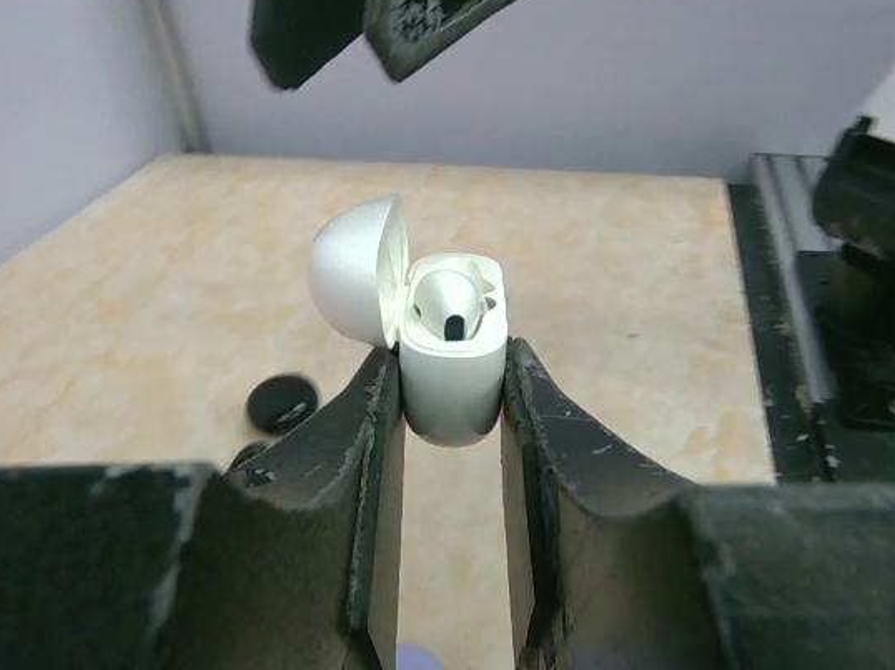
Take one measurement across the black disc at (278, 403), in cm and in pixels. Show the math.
Physical size ≈ 4.7 cm
Opposite edges: (251, 423), (310, 381)
Size in the image = √((310 − 251)² + (423 − 381)²) = 72 px
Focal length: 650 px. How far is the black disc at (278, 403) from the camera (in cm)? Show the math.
Depth = focal length × physical size / size in the image = 650 × 4.7 / 72 = 42.4 cm
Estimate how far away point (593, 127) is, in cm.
75.8
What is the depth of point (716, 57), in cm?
68.3
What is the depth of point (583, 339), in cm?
49.2
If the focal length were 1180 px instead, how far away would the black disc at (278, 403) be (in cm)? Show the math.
Depth = focal length × physical size / size in the image = 1180 × 4.7 / 72 = 77.0 cm
